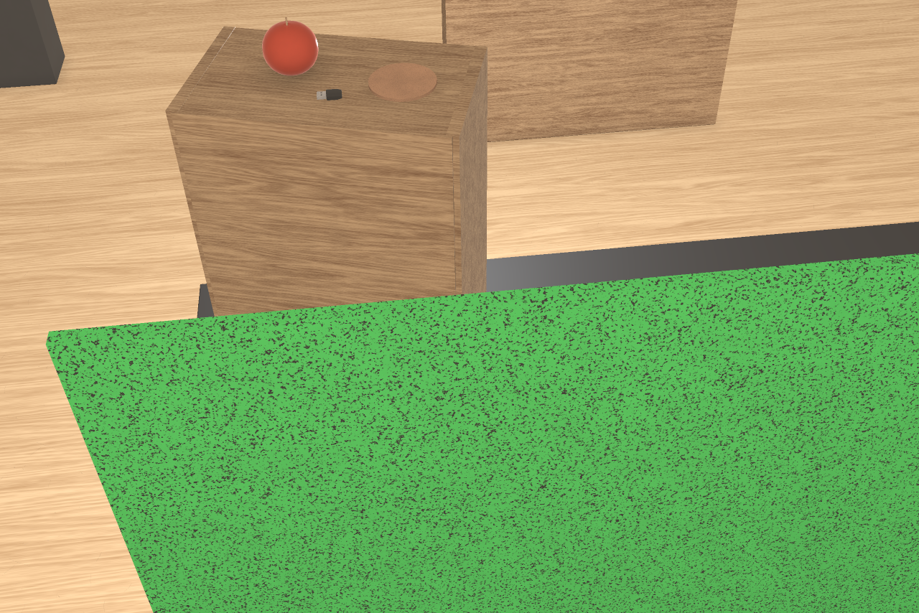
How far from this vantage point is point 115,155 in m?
3.444

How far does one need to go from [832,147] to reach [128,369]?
2829 millimetres

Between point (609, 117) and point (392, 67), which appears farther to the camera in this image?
point (609, 117)

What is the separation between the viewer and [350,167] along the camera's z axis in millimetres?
1315

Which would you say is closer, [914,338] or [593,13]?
[914,338]

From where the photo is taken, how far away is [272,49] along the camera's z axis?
1.325m

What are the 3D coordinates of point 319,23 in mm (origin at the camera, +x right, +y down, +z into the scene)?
(-542, -1099, 4077)

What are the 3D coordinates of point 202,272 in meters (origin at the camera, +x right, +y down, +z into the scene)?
(-0.738, -0.098, 3.012)

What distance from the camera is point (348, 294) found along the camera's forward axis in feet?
4.816

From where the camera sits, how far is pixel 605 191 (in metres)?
3.265

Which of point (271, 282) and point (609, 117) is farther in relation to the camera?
point (609, 117)

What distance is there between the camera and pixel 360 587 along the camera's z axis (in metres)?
1.487

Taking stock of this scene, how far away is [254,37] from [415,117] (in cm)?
30.5

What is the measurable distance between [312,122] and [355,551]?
1.891 feet

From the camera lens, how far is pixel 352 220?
4.509 feet

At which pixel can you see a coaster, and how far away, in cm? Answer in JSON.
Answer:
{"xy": [402, 82], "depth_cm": 134.5}

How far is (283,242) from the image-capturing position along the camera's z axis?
1423 millimetres

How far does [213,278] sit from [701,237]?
6.327 ft
